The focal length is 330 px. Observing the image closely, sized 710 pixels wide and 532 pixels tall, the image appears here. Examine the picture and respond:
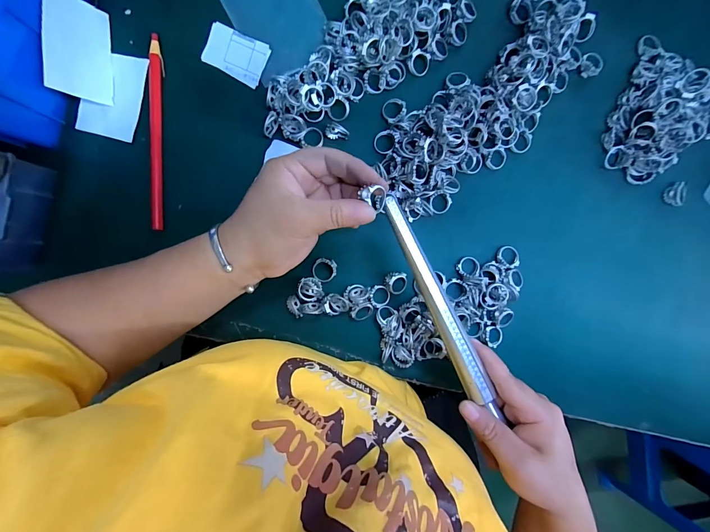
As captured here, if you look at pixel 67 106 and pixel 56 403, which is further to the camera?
pixel 67 106

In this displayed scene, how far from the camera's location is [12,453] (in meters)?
0.109

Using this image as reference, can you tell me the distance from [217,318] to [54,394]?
0.150 meters

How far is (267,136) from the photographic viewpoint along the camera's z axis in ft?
0.984

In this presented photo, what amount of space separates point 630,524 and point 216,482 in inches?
63.25

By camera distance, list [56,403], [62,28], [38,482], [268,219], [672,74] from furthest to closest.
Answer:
[672,74]
[62,28]
[268,219]
[56,403]
[38,482]

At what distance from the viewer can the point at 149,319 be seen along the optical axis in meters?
0.231

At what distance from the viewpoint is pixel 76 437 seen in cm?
12.4

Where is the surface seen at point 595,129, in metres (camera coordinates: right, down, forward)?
(0.252, -0.143, 0.342)

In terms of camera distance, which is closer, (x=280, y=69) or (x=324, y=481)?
(x=324, y=481)

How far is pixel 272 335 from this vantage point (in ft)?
1.038

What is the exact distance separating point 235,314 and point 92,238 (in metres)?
0.155

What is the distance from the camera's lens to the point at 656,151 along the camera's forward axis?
32.3cm

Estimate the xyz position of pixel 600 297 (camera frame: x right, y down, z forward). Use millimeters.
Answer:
(270, 35, 359)

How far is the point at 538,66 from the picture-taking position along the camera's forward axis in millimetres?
308

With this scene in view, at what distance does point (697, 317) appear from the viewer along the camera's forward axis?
35.3 cm

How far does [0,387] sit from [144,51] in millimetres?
285

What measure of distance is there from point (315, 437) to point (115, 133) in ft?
1.007

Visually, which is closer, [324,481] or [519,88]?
[324,481]

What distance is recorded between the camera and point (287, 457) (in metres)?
0.160

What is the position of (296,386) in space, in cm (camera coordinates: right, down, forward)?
(-3.6, 7.5, 20.3)

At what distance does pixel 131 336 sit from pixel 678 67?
21.58 inches

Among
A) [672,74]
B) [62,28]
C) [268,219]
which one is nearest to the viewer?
[268,219]
